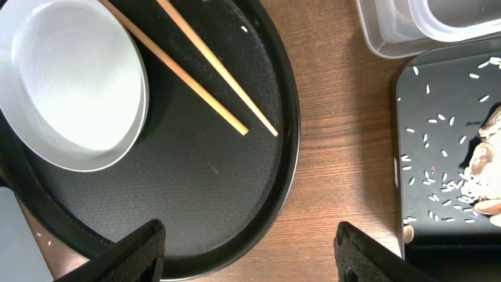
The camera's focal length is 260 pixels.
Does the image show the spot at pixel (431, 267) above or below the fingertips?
Below.
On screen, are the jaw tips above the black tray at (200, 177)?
No.
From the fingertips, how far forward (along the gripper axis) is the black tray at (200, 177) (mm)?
159 mm.
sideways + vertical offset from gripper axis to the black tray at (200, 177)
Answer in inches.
Left: 2.0 in, then down: 3.0 in.
